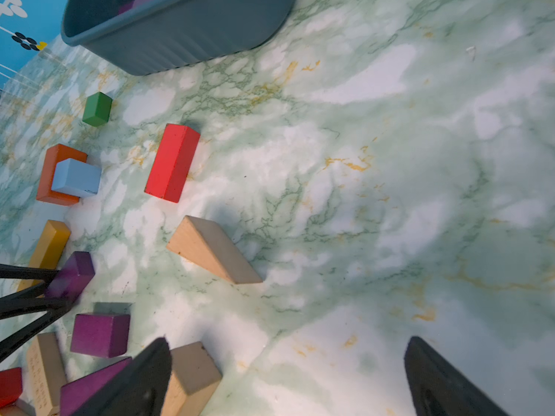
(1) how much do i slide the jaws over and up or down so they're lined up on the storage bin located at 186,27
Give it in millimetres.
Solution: I'd say 73 millimetres to the left and 118 millimetres up.
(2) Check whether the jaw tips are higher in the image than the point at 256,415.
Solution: Yes.
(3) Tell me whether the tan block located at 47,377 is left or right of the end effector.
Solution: Confirmed: left.
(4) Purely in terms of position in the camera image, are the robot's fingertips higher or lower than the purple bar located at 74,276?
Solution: The robot's fingertips are lower in the camera image.
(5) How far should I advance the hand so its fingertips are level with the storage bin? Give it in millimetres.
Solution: 160 millimetres or so.
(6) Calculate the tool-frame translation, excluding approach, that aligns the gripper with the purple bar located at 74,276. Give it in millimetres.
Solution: To center the purple bar located at 74,276 on the tool axis, the gripper moves 197 millimetres to the left and 71 millimetres down.
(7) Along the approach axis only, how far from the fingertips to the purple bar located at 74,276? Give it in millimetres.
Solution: Roughly 120 millimetres ahead of the tips.
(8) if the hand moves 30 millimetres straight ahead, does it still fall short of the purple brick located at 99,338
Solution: Yes
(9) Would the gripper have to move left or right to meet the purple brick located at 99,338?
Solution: Easy: left.
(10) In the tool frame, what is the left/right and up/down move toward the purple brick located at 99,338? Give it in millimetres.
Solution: In the end effector's frame, pointing the fingers straight at the purple brick located at 99,338 calls for a shift of 145 millimetres to the left and 86 millimetres down.
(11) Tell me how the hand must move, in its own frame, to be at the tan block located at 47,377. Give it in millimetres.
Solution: Measured from the fingertips in the gripper's frame, the tan block located at 47,377 lies 212 millimetres to the left, 139 millimetres down and 74 millimetres forward.
